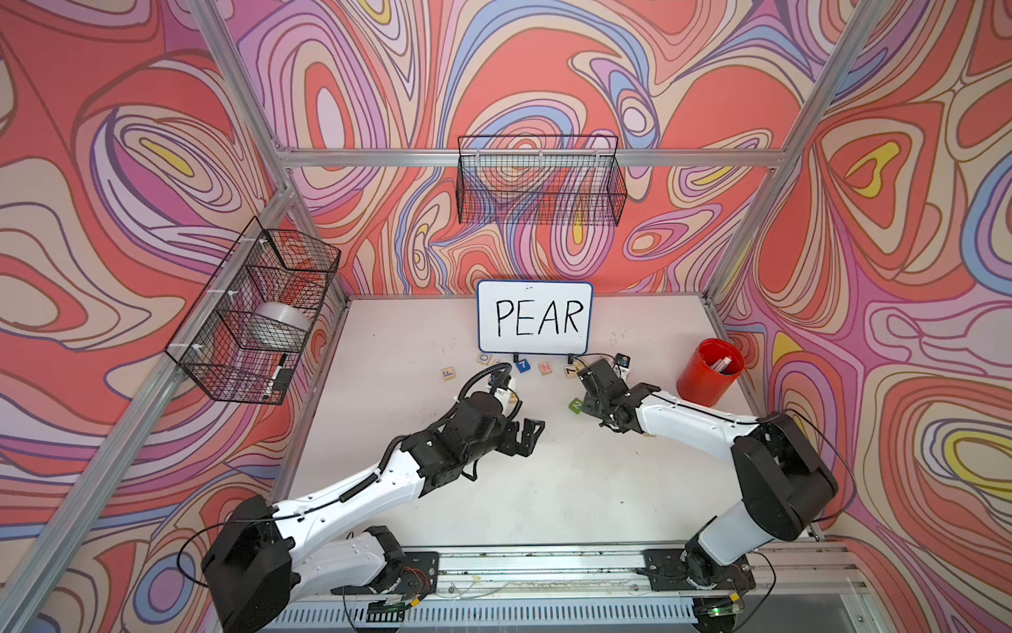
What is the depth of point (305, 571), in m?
0.485
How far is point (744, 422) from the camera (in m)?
0.507
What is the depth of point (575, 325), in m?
1.025
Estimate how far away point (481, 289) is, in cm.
99.4
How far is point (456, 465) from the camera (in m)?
0.587
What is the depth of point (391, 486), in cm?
51.0
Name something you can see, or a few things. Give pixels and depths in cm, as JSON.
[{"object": "whiteboard with PEAR text", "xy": [526, 317], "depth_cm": 102.6}]
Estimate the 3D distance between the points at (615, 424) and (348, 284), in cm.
93.7
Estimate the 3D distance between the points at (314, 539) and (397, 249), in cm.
85.4
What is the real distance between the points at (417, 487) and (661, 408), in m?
0.384
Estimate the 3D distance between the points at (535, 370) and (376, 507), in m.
0.619
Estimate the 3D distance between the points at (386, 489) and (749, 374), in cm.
102.2
